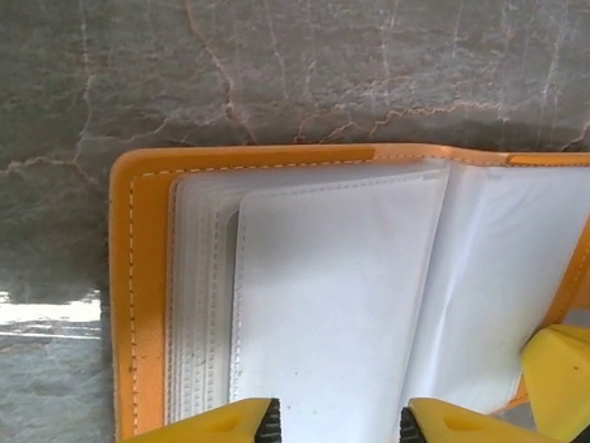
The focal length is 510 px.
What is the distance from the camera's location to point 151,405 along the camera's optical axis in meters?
0.118

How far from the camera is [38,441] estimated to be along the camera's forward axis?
0.118m

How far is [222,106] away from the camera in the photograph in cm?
10.7

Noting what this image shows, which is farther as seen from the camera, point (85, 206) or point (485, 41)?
point (485, 41)

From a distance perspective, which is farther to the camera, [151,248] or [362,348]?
[362,348]

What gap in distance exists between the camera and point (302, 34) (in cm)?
10.8

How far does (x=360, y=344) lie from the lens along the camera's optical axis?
0.129m

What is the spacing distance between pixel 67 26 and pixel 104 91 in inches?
0.48

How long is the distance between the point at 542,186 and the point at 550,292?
4.5 centimetres

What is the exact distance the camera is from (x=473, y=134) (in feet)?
0.454

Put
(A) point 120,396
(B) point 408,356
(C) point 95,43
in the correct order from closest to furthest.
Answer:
(C) point 95,43 < (A) point 120,396 < (B) point 408,356

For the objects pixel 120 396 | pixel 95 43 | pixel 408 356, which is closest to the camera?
pixel 95 43

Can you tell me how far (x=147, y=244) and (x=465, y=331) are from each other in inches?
3.89

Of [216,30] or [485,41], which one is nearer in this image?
[216,30]

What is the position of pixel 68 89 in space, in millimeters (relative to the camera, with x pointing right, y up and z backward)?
(-40, 24, -95)

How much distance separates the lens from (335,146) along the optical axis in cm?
11.9

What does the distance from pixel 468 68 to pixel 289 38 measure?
5.0 centimetres

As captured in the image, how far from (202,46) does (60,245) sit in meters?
0.048

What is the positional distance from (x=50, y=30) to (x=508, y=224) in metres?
0.119

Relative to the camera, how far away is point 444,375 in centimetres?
15.5

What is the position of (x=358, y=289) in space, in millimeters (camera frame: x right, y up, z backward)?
(15, -16, -122)

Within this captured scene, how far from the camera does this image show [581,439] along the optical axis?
5.78 inches

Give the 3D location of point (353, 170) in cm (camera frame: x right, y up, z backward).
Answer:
(1.4, 1.2, -11.7)
